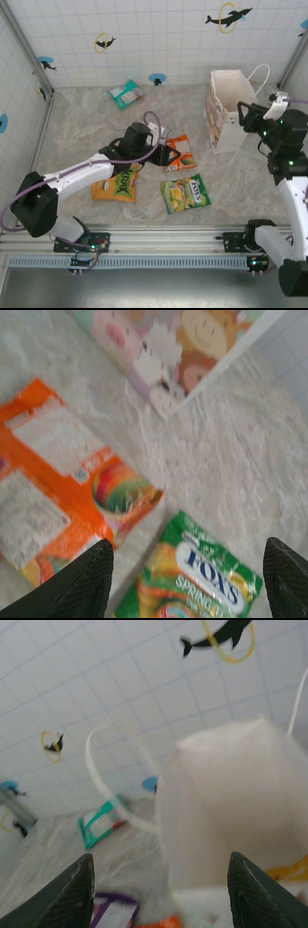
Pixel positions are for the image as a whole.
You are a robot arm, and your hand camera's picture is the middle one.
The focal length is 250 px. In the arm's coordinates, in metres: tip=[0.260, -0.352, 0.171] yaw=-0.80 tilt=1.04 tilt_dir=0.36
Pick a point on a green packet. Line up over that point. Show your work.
Green packet: pixel (193, 583)
Going straight down, the gripper lands at: (84, 568)
Offset right in the picture ≈ 0.097 m
Offset up in the picture ≈ -0.012 m
Picture right, in the arm's axes = (cos(yaw), sin(yaw)) = (cos(-0.80), sin(-0.80)) = (0.697, -0.717)
Picture up, in the arm's axes = (-sin(yaw), cos(yaw)) = (0.717, 0.697)
Move = offset right × picture right + offset up × picture up = 0.097 × (0.697, -0.717) + (-0.012) × (0.717, 0.697) = (0.059, -0.078) m
Target = tip + move = (0.260, -0.352) + (0.059, -0.078) = (0.319, -0.430) m
Distance to move = √(0.059² + (-0.078)²) = 0.098 m
Lined up before the move (within 0.02 m)? 0.098 ≥ 0.02, so no
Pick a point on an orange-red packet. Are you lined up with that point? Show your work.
Orange-red packet: pixel (51, 477)
Going straight down, the gripper lands at: (84, 568)
Offset right in the picture ≈ -0.043 m
Offset up in the picture ≈ 0.068 m
Picture right, in the arm's axes = (cos(yaw), sin(yaw)) = (cos(-0.80), sin(-0.80)) = (0.697, -0.717)
Picture up, in the arm's axes = (-sin(yaw), cos(yaw)) = (0.717, 0.697)
Move = offset right × picture right + offset up × picture up = -0.043 × (0.697, -0.717) + 0.068 × (0.717, 0.697) = (0.019, 0.078) m
Target = tip + move = (0.260, -0.352) + (0.019, 0.078) = (0.279, -0.274) m
Distance to move = √(0.019² + 0.078²) = 0.080 m
Lined up (within 0.02 m)? 0.080 ≥ 0.02, so no
